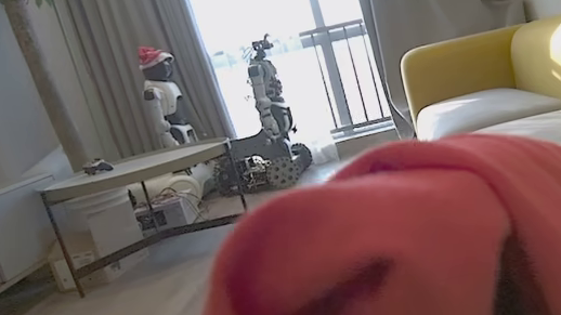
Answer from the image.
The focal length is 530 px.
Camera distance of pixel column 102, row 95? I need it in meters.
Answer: Looks like 4.072 meters.
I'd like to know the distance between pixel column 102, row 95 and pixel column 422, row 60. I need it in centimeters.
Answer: About 222.4 centimeters.
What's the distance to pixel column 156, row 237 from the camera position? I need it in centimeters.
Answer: Its depth is about 275.8 centimeters.
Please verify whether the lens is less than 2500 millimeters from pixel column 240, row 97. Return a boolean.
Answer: False
